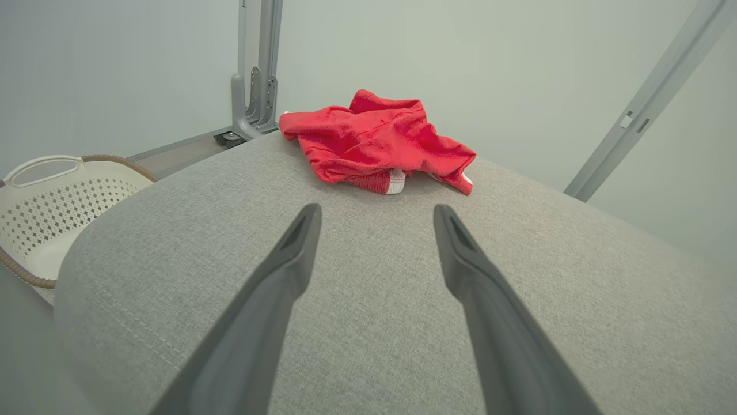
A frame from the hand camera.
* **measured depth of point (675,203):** 65 centimeters
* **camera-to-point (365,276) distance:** 22 centimeters
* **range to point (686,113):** 56 centimeters
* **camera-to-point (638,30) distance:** 52 centimeters
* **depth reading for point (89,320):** 15 centimeters
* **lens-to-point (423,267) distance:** 23 centimeters
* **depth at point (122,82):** 54 centimeters
